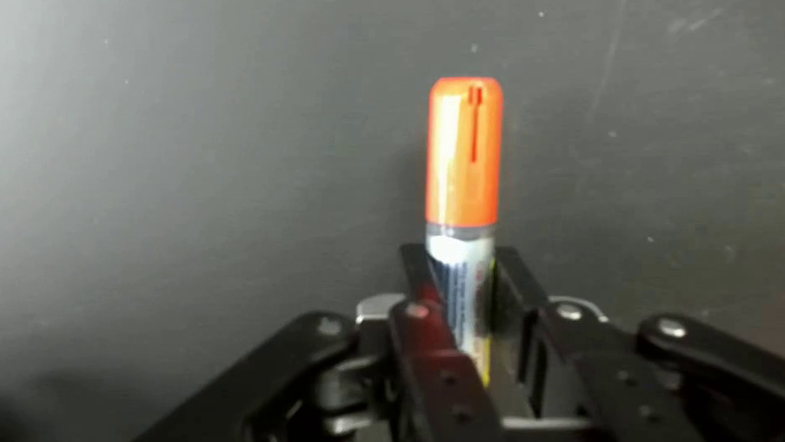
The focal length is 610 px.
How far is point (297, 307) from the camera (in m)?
0.235
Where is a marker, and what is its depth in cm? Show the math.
Pixel: (465, 97)
Endpoints: (427, 229), (494, 231)
Size in the image = √((494 − 427)² + (231 − 229)²) = 67 px
Real size ≈ 1.7 cm
Distance = focal length × real size / size in the image = 610 × 1.7 / 67 = 15.5 cm
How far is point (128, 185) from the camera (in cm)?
22.2
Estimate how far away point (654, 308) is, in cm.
23.4
